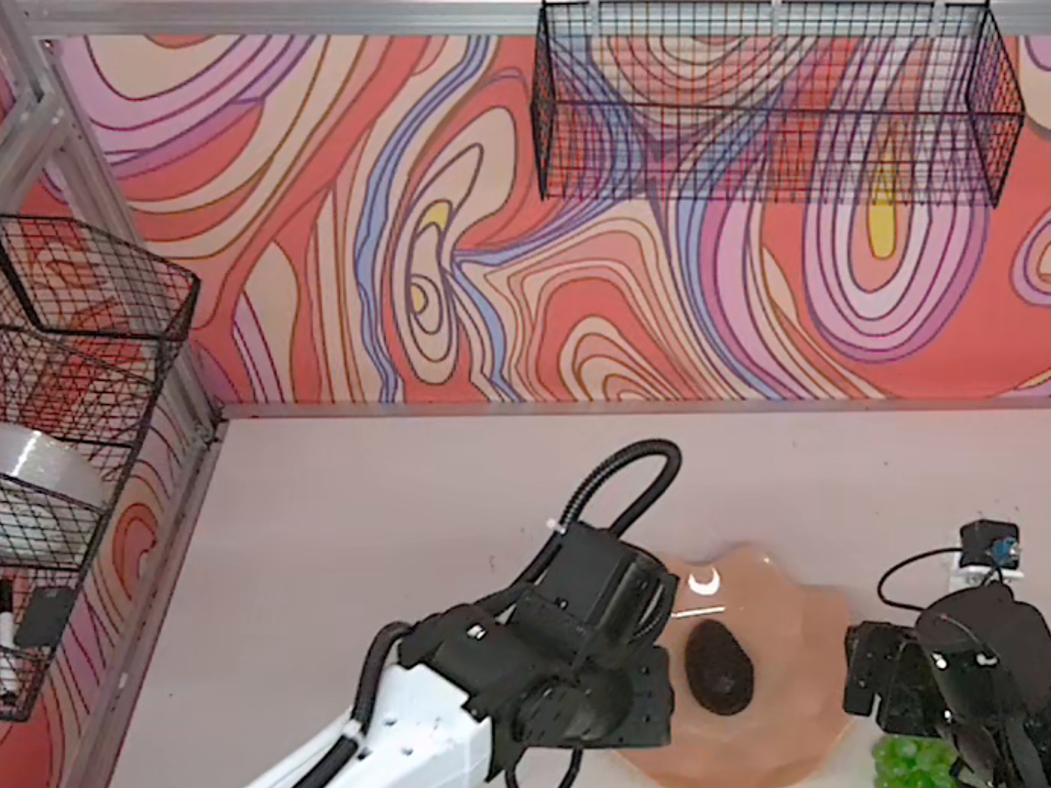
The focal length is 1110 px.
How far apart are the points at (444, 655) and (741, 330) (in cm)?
71.8
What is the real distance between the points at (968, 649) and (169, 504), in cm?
93.5
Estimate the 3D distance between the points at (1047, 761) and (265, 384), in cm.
96.9
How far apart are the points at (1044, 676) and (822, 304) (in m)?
0.667
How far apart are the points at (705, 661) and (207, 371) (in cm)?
66.3
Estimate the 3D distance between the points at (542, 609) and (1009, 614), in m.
0.258
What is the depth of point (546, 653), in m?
0.584
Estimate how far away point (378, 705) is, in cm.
53.6
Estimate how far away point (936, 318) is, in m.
1.207
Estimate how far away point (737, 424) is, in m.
1.272
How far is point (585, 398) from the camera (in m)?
1.274
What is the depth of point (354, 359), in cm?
122.4
